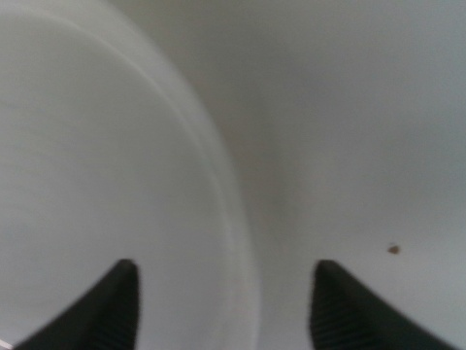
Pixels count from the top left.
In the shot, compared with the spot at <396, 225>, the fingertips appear lower.
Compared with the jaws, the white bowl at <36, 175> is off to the left.
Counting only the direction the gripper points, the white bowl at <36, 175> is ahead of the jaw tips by 6.7 cm.
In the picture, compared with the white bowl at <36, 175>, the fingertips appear lower.
